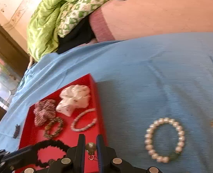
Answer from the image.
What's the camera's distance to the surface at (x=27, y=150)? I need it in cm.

about 10.9 cm

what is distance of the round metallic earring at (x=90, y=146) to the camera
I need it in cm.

about 10.8 cm

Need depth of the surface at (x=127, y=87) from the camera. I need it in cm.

about 26.8 cm

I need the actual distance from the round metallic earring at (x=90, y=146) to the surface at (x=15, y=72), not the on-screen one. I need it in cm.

about 120.6 cm

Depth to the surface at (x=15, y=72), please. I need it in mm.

about 916 mm

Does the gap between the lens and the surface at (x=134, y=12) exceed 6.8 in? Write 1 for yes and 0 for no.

1

